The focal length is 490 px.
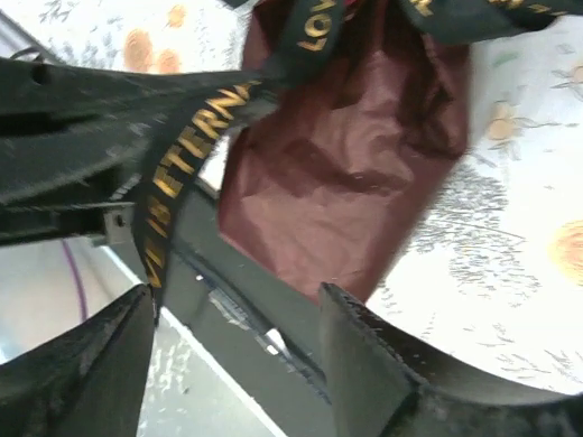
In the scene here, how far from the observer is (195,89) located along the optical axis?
0.173m

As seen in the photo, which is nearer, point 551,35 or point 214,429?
point 551,35

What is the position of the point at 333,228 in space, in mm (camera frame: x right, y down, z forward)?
(23, 6, 277)

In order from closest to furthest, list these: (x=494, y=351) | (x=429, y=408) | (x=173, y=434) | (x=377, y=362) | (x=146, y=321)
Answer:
1. (x=429, y=408)
2. (x=377, y=362)
3. (x=146, y=321)
4. (x=494, y=351)
5. (x=173, y=434)

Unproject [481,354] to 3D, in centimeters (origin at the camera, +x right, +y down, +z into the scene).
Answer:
(11.0, 8.0, 29.3)

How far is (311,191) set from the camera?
27.5cm

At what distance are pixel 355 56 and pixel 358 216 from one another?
83 millimetres

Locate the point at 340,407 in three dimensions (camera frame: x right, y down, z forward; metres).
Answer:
(0.012, 0.046, 0.119)

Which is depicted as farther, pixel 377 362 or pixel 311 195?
pixel 311 195

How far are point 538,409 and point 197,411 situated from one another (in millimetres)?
443

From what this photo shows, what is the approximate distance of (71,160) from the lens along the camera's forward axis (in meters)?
0.159

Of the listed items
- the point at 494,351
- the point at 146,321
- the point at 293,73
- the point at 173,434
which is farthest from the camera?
the point at 173,434

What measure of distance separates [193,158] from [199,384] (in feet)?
1.069

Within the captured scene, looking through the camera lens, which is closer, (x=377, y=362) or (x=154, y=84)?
(x=377, y=362)

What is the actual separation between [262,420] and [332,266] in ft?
0.604

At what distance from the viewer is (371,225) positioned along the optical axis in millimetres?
269

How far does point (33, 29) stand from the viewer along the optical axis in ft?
1.628

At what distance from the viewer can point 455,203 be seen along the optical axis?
0.940ft

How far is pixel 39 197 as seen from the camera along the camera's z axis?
0.548 ft

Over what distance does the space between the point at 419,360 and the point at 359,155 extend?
180 millimetres

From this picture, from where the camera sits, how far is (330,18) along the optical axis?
0.196m

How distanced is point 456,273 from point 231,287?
17.8cm

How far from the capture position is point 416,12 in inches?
8.42
